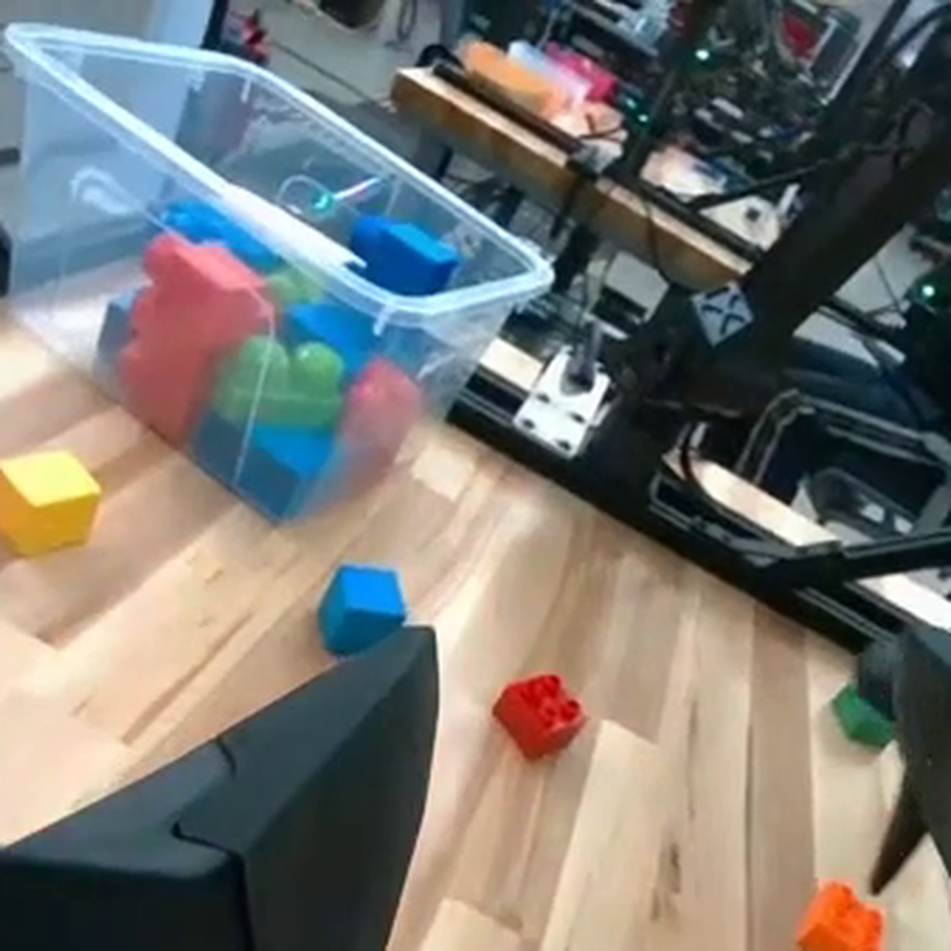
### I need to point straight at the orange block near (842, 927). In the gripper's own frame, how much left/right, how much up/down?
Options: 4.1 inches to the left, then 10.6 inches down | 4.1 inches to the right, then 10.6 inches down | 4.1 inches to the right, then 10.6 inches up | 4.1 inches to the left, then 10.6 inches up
4.1 inches to the right, then 10.6 inches down

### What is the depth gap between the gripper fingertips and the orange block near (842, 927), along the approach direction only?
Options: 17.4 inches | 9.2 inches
9.2 inches

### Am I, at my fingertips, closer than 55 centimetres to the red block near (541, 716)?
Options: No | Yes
Yes

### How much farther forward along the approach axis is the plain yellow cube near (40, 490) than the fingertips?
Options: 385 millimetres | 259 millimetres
259 millimetres

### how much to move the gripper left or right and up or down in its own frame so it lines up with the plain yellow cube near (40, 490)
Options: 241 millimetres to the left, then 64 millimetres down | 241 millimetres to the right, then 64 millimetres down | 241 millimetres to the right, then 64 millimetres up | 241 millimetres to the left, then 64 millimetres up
241 millimetres to the left, then 64 millimetres down

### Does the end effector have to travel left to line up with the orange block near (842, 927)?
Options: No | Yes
No

